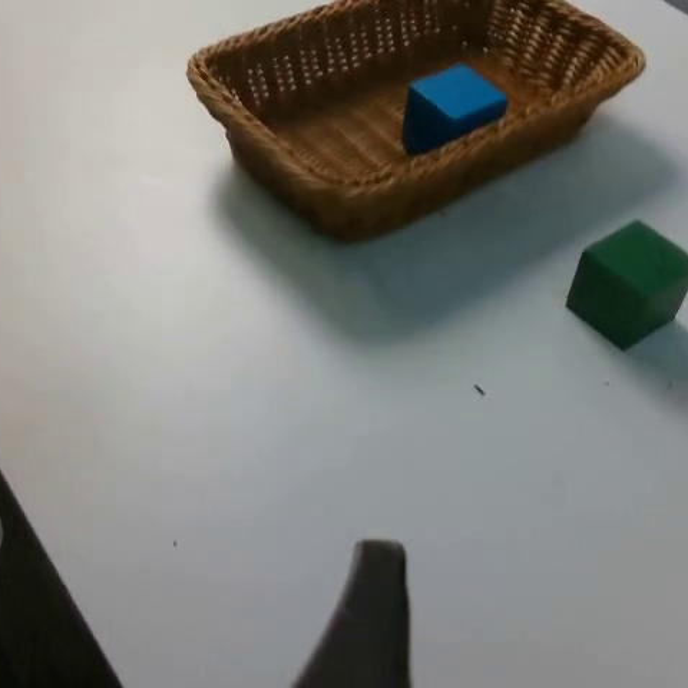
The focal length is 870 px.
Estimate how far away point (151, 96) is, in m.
0.688
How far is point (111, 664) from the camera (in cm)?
40.4
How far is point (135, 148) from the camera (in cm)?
64.7
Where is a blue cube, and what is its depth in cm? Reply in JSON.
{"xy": [453, 105], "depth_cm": 58.7}
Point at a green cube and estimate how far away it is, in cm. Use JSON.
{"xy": [631, 281], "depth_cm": 50.5}
